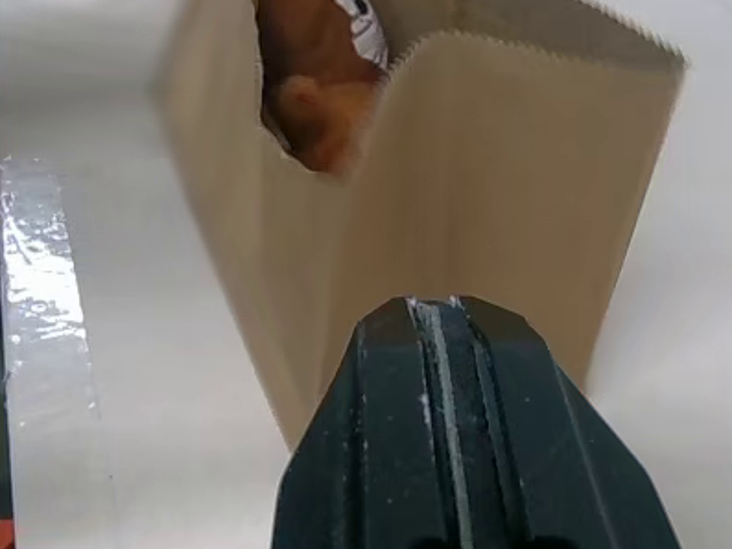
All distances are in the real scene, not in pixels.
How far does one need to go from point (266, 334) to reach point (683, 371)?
14.8 cm

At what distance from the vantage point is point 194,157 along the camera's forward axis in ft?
1.03

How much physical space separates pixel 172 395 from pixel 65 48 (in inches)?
8.26

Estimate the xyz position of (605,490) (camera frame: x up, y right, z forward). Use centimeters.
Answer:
(-1.9, 2.1, 6.3)

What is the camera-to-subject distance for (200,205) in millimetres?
302

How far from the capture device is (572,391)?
7.2cm

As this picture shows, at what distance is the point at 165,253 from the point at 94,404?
6.6 centimetres

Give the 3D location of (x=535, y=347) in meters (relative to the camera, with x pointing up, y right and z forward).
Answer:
(-0.007, 0.017, 0.075)

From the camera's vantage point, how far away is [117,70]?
353 millimetres

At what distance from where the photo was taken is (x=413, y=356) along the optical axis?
0.238ft

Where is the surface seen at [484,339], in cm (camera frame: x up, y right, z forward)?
(-0.7, 1.2, 7.5)

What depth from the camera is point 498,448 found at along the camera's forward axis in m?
0.06

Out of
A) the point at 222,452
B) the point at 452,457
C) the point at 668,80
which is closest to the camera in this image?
the point at 452,457

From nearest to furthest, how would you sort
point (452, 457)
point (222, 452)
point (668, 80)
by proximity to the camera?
point (452, 457)
point (668, 80)
point (222, 452)

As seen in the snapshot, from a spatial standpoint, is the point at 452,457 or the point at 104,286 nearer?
the point at 452,457

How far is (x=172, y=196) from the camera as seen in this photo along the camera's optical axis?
305mm

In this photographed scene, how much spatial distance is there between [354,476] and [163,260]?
237mm

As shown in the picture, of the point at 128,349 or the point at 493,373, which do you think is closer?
the point at 493,373

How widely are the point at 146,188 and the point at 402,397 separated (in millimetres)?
263

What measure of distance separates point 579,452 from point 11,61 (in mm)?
372

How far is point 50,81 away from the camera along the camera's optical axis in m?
0.35

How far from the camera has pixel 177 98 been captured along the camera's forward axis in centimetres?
33.4

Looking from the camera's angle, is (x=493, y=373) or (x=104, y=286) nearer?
(x=493, y=373)
